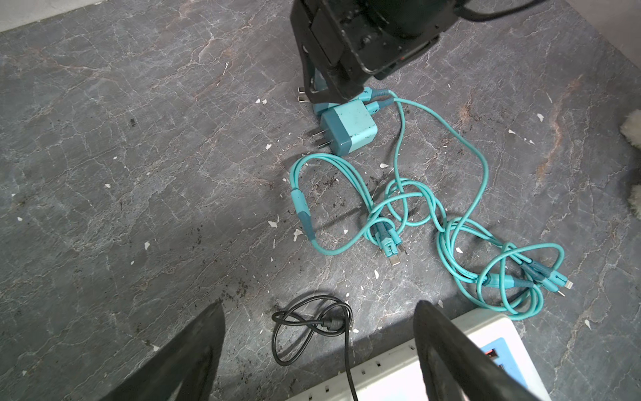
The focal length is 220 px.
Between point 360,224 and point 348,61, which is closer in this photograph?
point 348,61

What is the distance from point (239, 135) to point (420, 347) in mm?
222

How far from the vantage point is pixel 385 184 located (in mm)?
230

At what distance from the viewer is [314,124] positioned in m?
0.244

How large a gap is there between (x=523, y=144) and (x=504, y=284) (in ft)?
0.513

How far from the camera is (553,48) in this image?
302mm

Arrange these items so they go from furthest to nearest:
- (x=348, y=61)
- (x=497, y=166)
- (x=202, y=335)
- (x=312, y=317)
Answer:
(x=497, y=166), (x=312, y=317), (x=348, y=61), (x=202, y=335)

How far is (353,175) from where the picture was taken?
227 millimetres

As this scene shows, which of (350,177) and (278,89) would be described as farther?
(278,89)

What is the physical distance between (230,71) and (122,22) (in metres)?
0.147

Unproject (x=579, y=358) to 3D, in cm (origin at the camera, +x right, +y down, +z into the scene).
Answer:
(22.7, 13.8, 19.6)

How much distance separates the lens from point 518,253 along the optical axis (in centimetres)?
20.3

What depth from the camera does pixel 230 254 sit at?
0.201 m

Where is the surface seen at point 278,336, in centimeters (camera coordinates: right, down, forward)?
(-3.5, 11.4, 18.6)

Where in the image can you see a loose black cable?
(312, 326)

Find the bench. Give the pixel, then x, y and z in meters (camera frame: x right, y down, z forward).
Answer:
(139, 174), at (-0.176, -0.014, 0.216)

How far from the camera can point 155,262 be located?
0.640 ft

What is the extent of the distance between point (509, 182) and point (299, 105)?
0.790 ft

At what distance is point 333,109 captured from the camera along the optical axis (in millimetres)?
219
